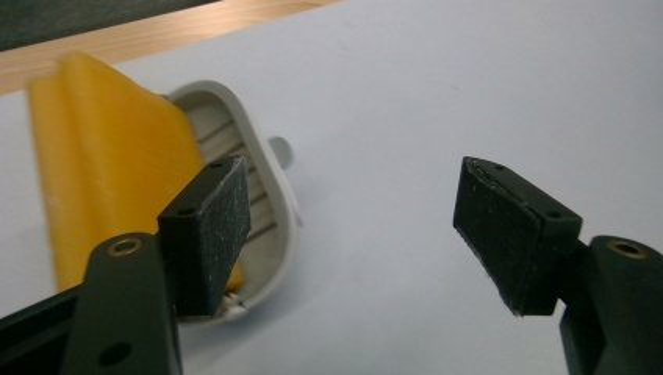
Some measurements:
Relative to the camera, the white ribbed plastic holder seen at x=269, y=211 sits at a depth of 0.180 m.
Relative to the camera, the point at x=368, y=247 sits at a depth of 0.219 m.
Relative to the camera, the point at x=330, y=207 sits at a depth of 0.227 m.
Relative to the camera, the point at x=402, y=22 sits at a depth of 0.313 m.
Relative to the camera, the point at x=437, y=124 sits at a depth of 0.269 m.
